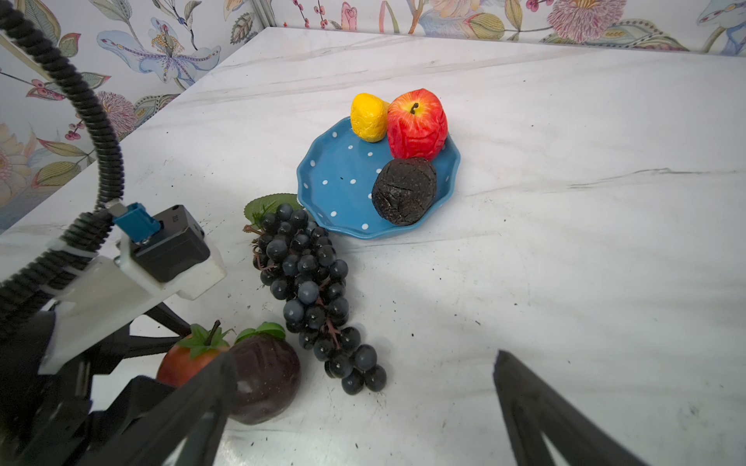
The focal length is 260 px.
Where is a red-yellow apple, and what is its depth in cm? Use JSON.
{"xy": [417, 126], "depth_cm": 27.0}
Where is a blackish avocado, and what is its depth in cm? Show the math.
Location: (404, 192)
Edges: (377, 176), (432, 203)
Span in the image = √((432 - 377)² + (203 - 176)²) = 61 px
Physical span ≈ 5.8 cm
Distance = focal length · physical span / span in the image = 260 · 5.8 / 61 = 24.7 cm
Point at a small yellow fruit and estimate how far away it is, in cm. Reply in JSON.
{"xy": [368, 117], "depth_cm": 31.6}
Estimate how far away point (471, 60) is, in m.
0.430
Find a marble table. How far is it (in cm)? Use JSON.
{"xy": [565, 242], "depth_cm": 24.7}
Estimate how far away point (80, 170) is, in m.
0.534
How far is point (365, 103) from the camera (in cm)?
31.8
